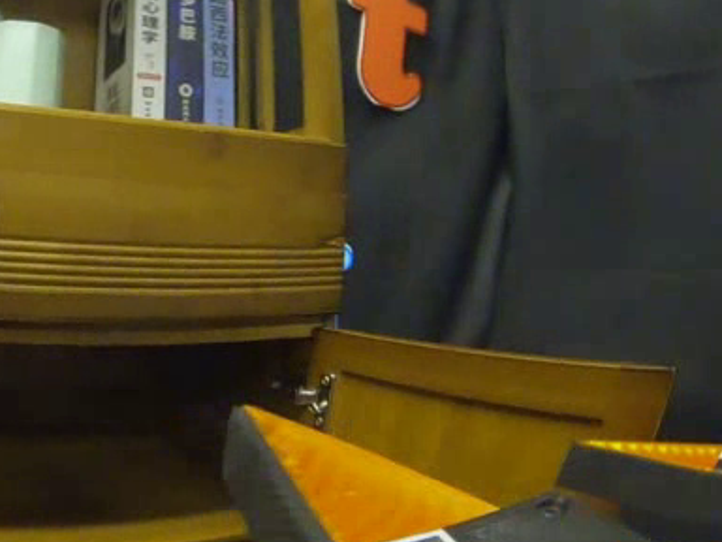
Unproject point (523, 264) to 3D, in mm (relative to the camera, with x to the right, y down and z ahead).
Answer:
(313, 1, 1123)

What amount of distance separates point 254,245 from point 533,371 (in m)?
0.196

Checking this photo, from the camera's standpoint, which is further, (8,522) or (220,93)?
(220,93)

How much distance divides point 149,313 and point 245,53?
36.2 centimetres

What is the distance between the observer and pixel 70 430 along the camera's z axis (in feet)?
2.046

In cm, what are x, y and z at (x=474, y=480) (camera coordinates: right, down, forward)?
(7.8, 13.6, 33.1)

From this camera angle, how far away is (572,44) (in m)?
1.172

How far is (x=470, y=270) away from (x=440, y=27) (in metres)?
0.487

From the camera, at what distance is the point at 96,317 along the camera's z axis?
1.054 ft

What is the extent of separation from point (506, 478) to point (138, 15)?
54.5cm

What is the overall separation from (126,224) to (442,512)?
27.9 cm

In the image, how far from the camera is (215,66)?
1.831 feet

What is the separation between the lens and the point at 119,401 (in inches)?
25.62

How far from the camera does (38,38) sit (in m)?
0.406

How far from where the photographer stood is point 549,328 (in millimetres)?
1118

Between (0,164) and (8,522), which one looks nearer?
(0,164)

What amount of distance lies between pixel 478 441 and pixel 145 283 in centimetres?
22.4

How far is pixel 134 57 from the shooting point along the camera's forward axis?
51.2cm

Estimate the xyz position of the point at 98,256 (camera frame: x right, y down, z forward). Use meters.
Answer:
(-0.148, -0.007, 0.319)

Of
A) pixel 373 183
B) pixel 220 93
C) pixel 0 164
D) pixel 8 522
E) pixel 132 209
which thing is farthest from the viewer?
pixel 373 183

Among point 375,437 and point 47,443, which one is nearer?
point 375,437

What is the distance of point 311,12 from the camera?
1.413 feet

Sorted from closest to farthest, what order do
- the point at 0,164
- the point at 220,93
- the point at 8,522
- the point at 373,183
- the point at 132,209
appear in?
the point at 0,164, the point at 132,209, the point at 8,522, the point at 220,93, the point at 373,183
